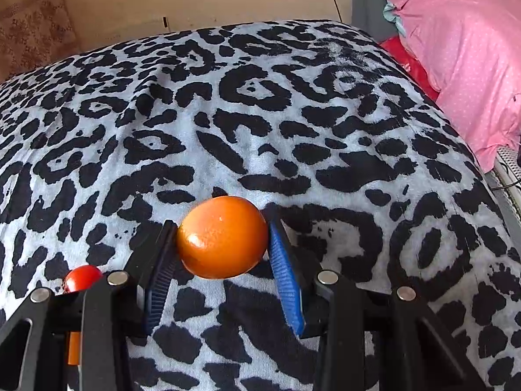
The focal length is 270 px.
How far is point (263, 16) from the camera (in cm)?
135.1
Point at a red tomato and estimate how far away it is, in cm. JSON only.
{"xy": [83, 277], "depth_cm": 13.0}
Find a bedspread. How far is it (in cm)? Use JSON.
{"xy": [92, 148], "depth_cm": 22.5}
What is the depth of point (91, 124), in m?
0.250
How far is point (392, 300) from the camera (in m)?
0.062
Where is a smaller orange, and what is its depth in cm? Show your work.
Position in the image: (224, 235)
Opposite edges: (179, 253), (266, 222)
Size in the image = √((266 - 179)² + (253 - 222)²) = 92 px
Actual size ≈ 3.9 cm
Depth = focal length · actual size / size in the image = 270 · 3.9 / 92 = 11.4 cm
